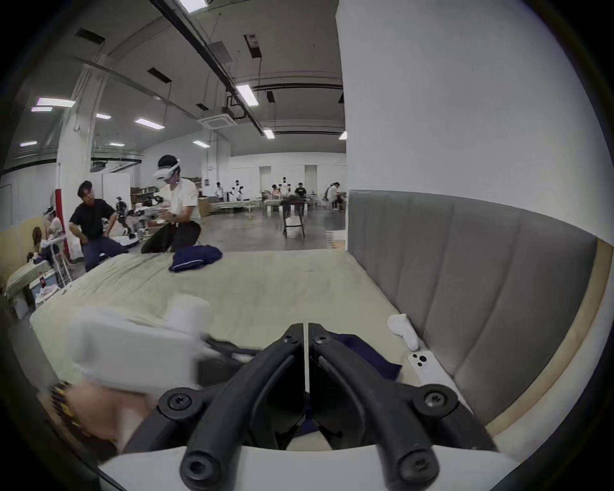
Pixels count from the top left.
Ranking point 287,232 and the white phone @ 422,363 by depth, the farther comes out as point 287,232.
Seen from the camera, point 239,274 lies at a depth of 0.809 m.
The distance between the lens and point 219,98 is 5.367 m.
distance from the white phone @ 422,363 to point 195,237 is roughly 1.712 m
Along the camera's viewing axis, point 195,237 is 1.415 m out.
